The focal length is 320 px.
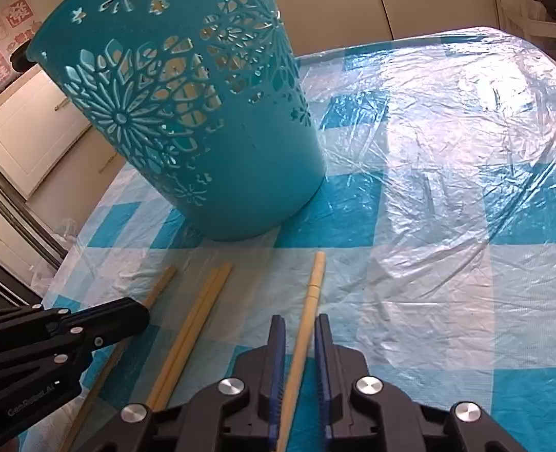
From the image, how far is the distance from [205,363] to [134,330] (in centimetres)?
5.4

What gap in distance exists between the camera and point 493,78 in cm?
19.2

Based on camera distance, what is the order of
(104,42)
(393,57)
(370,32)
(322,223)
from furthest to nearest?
1. (370,32)
2. (393,57)
3. (322,223)
4. (104,42)

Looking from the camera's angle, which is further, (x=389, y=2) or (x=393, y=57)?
(x=389, y=2)

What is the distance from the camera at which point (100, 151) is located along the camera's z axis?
1146 mm

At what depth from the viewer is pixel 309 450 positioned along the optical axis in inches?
3.65

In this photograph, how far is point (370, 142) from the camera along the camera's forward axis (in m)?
0.20

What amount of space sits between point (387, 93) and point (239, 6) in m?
0.17

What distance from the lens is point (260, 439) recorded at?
0.06 metres

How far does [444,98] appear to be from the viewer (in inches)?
7.87

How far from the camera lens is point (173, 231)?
22.7 centimetres

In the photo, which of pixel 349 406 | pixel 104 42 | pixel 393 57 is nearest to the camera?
pixel 349 406

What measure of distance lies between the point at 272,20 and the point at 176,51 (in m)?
0.05

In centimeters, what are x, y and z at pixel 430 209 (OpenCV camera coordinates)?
(7.5, -0.9, 14.3)

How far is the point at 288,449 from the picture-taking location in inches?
3.78

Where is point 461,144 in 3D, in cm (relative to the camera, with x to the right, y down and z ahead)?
(10.9, -5.1, 16.3)

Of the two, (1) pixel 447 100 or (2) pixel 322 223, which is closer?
(2) pixel 322 223

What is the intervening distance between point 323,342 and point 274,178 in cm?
9.1

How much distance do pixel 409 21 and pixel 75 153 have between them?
127.4 centimetres

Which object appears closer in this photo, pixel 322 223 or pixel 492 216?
pixel 492 216

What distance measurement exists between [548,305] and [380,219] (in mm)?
91

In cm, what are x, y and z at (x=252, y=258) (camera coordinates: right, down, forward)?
(-1.4, 1.8, 17.3)

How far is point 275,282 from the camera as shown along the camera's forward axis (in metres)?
0.15
